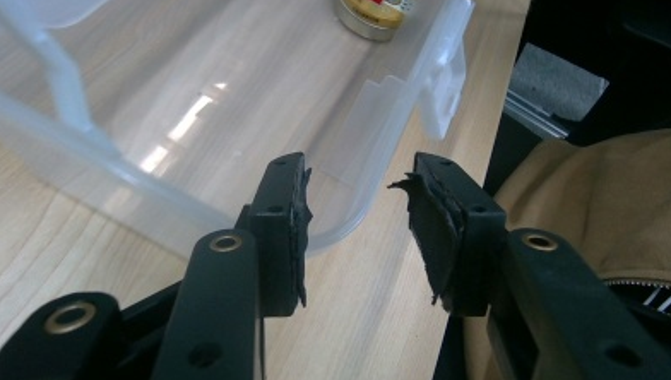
- What's the camera's distance to the surface at (81, 312)? Give it in meters. Answer in a sentence.
- The range from the camera to the surface at (81, 312) is 0.057 metres.
- Can you see whether the surface at (187, 288) or the surface at (416, 146) is farther from the camera? Answer in a sentence.
- Between the surface at (187, 288) and the surface at (416, 146), the more distant from the lens is the surface at (416, 146).
- I need to know which of the surface at (360, 261) and the surface at (406, 40) is farther from the camera. Answer in a sentence.
- Measured from the camera, the farther of the surface at (360, 261) and the surface at (406, 40) is the surface at (406, 40).
- Which one is closer up, the surface at (418, 377) or the surface at (391, 207)? Answer in a sentence.
- Out of the surface at (418, 377) and the surface at (391, 207), closest to the camera is the surface at (418, 377).
- If I drew a straight line from the surface at (416, 146) to the surface at (391, 207), how long would it be? Give it in meters. Answer in a sentence.
- A string stretched from the surface at (416, 146) to the surface at (391, 207) would measure 0.060 metres.
